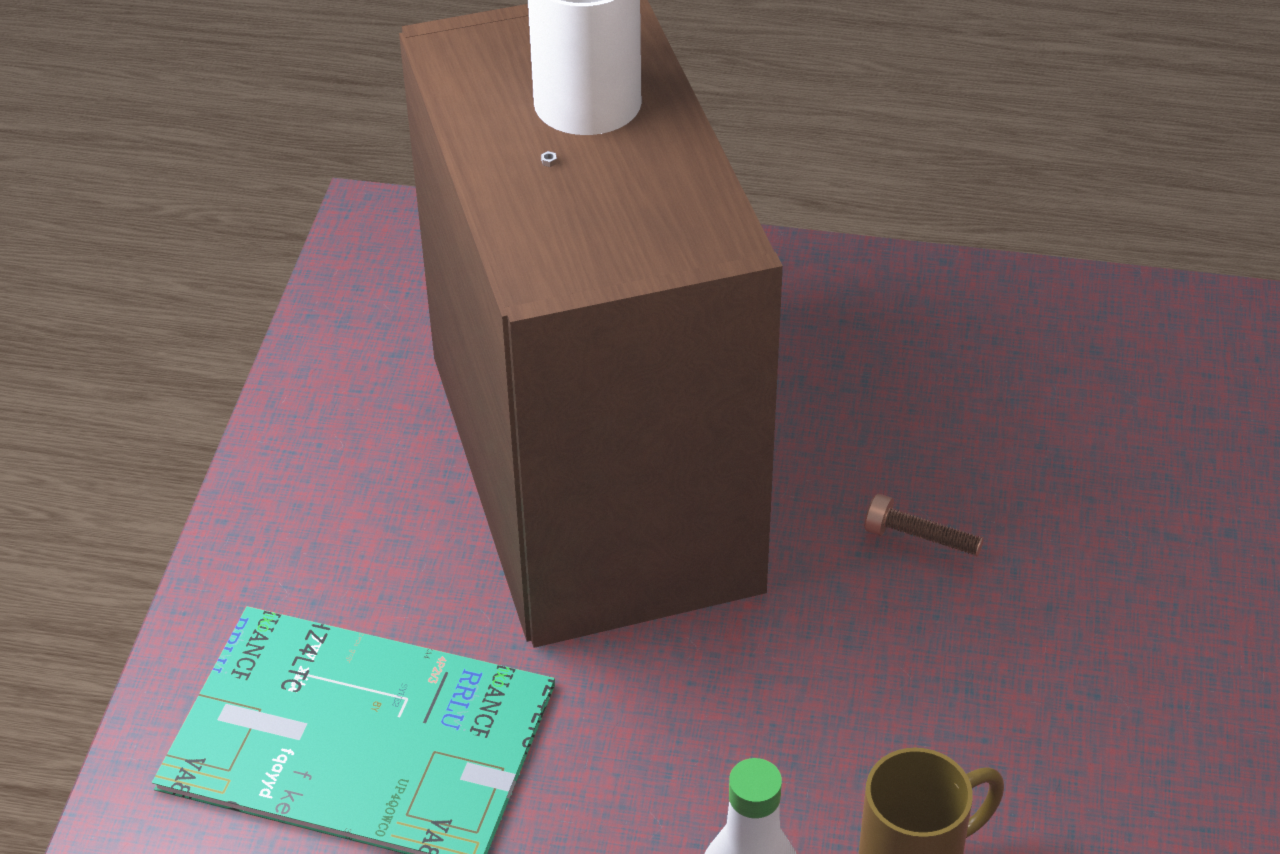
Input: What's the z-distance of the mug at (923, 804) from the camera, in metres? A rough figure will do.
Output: 1.5 meters
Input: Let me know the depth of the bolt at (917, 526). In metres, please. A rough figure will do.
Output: 1.7 meters
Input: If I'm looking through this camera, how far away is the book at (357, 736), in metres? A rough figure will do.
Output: 1.6 meters
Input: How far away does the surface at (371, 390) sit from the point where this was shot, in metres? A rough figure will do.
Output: 1.8 meters
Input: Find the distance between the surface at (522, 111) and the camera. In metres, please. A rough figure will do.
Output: 1.5 meters
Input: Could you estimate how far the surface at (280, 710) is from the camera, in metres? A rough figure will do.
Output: 1.6 meters
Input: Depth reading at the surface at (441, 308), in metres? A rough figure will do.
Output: 1.7 meters
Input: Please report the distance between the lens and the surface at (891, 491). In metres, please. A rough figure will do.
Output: 1.7 meters
